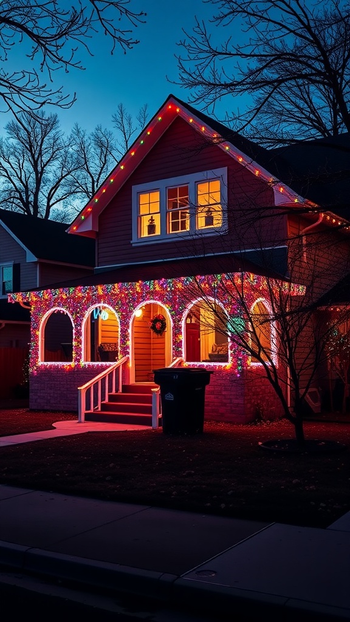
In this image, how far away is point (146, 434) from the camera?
40.8 ft

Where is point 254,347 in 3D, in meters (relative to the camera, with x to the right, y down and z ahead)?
(1.99, 0.91, 15.82)

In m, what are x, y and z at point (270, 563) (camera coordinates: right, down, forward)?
(0.76, 2.01, 5.08)

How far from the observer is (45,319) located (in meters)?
17.3

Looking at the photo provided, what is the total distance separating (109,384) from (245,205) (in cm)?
707

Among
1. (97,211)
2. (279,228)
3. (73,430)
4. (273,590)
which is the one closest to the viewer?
(273,590)

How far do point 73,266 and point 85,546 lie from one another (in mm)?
22981

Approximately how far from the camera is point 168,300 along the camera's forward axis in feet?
49.7

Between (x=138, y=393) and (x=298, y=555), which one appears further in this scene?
(x=138, y=393)

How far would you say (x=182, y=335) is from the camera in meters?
15.0

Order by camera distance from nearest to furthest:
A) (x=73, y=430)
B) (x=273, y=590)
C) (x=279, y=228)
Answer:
1. (x=273, y=590)
2. (x=73, y=430)
3. (x=279, y=228)

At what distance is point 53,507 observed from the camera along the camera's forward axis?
23.3ft

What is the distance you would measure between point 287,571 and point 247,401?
358 inches

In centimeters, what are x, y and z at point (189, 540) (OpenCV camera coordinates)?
(13, 208, 576)

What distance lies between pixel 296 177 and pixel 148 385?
7517 mm

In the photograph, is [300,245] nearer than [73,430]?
Yes

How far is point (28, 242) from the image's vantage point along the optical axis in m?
27.3

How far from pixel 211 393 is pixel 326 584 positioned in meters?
9.81

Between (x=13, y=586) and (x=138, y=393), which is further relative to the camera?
(x=138, y=393)

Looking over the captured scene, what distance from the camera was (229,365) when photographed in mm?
14156

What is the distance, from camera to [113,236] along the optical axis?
62.5ft

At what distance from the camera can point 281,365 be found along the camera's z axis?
1530 centimetres

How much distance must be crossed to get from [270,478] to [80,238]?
24.8 m
